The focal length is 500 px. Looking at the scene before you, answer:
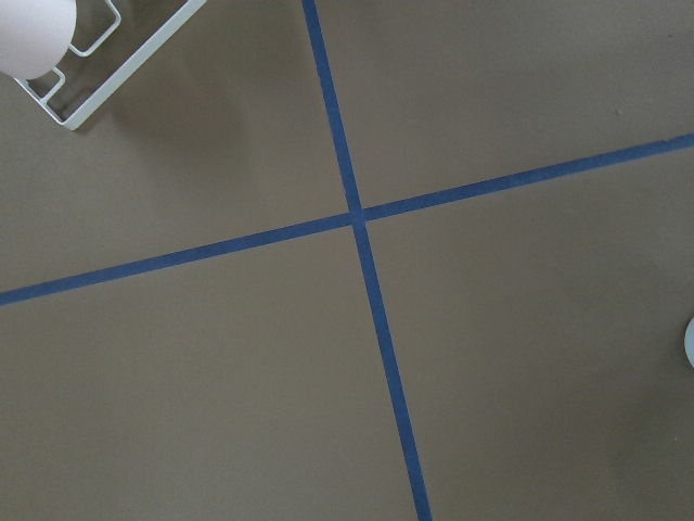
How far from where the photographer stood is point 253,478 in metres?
0.374

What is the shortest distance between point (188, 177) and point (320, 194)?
4.09 inches

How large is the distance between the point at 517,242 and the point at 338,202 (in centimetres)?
13.6

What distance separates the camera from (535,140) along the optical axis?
376 mm

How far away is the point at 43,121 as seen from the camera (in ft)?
1.314

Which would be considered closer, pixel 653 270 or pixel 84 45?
pixel 653 270

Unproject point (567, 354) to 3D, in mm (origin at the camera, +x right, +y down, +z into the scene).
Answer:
(159, 66, 365)

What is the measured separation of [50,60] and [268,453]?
304mm

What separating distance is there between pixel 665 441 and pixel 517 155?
9.07 inches

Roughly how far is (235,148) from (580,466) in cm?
34.6

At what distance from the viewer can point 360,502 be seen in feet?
1.208

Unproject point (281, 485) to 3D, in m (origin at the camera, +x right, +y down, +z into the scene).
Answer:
(-0.049, 0.164, 0.372)

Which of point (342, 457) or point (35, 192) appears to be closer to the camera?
point (342, 457)

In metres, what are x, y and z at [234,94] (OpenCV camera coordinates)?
(-0.088, -0.131, 0.392)

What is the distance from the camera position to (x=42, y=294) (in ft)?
1.285

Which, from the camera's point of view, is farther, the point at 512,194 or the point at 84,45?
the point at 84,45

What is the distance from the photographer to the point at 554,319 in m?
0.367

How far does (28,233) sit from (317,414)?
26.6cm

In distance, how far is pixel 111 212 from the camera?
15.45 inches

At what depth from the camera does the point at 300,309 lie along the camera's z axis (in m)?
0.379

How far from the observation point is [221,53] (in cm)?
39.5
